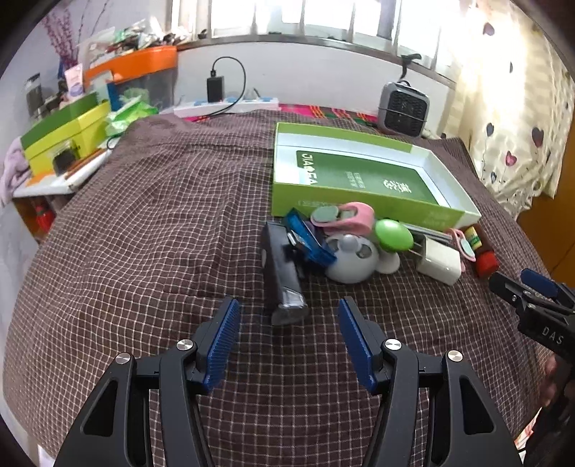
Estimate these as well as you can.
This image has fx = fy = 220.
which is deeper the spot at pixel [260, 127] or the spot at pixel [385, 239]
spot at pixel [260, 127]
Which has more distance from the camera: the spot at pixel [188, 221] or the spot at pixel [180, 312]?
spot at pixel [188, 221]
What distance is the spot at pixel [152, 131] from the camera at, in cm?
29.6
